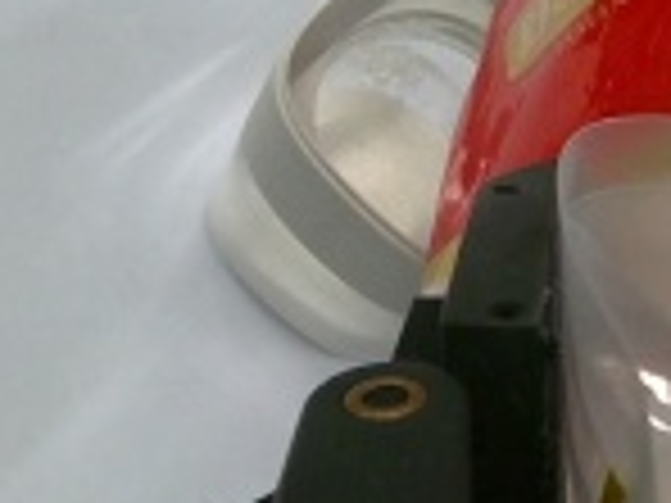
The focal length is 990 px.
Q: how far is the spot at x=364, y=446 from the spot at x=374, y=242 in real life
A: I get 14.1 centimeters.
Q: Depth of the spot at x=188, y=310 from the viewer?
A: About 29.7 centimeters.
Q: What's nearer the camera in this picture, the spot at x=306, y=305 or the spot at x=627, y=333?
A: The spot at x=627, y=333 sits closer.
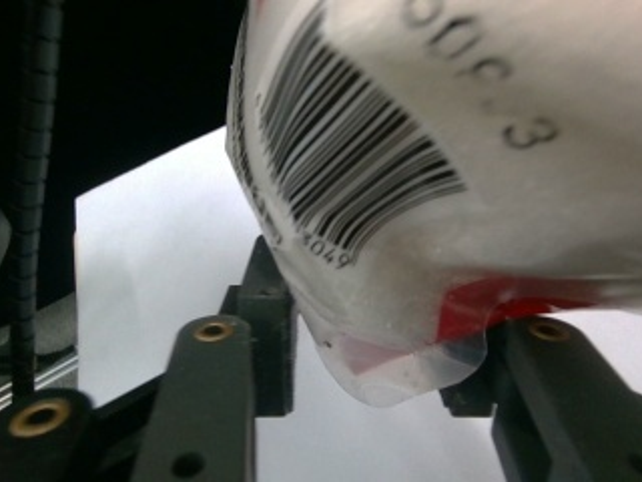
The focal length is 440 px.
Q: how far is the spot at x=464, y=270 from the spot at x=430, y=278 in real life
A: I get 0.6 centimeters.
Q: Depth of the spot at x=448, y=149 from the viewer?
A: About 5.4 centimeters.
Q: What's nearer the camera in this picture, the spot at x=464, y=270 or the spot at x=121, y=294?
A: The spot at x=464, y=270 sits closer.
